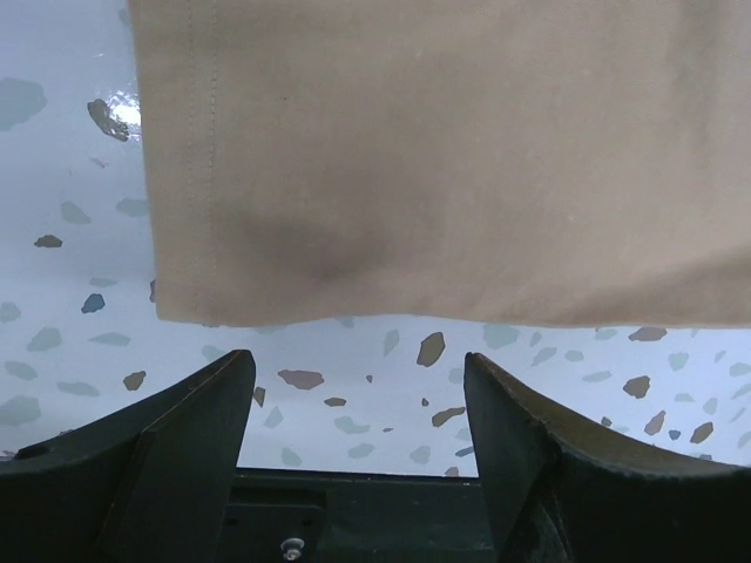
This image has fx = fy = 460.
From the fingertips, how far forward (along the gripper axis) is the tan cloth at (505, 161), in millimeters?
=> About 68 millimeters, forward only.
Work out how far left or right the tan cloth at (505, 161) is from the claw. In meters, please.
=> Around 0.054 meters to the right.
